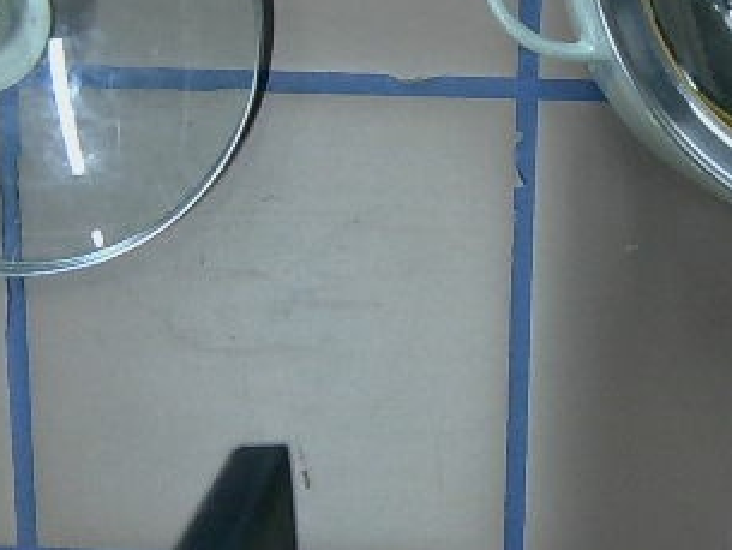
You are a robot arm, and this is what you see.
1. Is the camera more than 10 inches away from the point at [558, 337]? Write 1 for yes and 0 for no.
1
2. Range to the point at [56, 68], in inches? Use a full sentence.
The distance from the camera to the point at [56, 68] is 21.2 inches.
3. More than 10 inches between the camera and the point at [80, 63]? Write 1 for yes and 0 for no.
1
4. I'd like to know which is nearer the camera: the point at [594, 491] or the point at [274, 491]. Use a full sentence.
Between the point at [594, 491] and the point at [274, 491], the one more in the foreground is the point at [274, 491].
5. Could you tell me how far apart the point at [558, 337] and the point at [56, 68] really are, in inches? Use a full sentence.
The direct distance between the point at [558, 337] and the point at [56, 68] works out to 10.4 inches.
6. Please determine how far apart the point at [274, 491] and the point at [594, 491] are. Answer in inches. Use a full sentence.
In the real scene, the point at [274, 491] and the point at [594, 491] are separated by 16.8 inches, point to point.
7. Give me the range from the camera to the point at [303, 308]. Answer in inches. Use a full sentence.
The distance between the camera and the point at [303, 308] comes out to 21.5 inches.
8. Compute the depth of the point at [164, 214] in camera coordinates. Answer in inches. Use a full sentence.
The point at [164, 214] appears at a camera distance of 21.5 inches.
